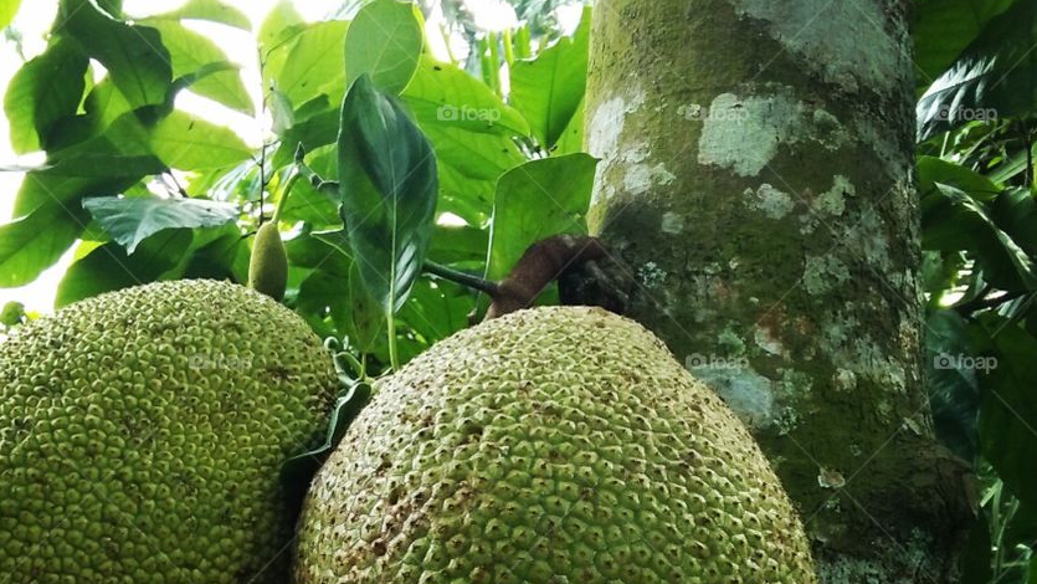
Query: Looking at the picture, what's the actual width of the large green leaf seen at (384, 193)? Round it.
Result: About 6 cm.
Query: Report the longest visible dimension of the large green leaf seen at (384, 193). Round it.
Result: About 15 cm.
